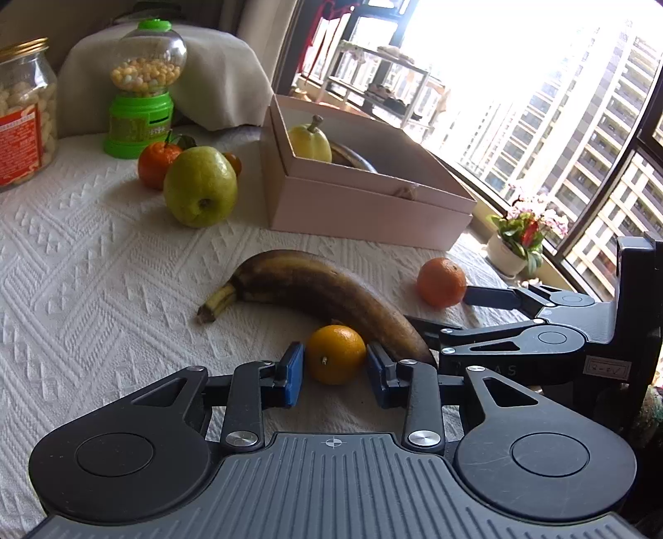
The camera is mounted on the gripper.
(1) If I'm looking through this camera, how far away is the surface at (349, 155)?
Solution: 33.9 cm
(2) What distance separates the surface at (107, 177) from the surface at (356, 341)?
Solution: 26.5 cm
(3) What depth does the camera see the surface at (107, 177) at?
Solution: 22.3 cm
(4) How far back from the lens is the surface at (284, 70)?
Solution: 85.0 cm
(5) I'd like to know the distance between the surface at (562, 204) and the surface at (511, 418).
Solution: 218.2 cm
